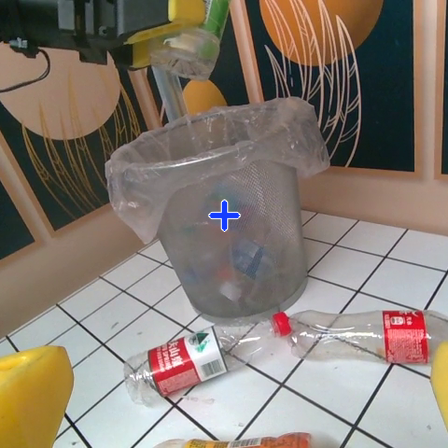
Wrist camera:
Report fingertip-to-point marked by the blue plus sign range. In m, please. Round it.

Around 0.38m

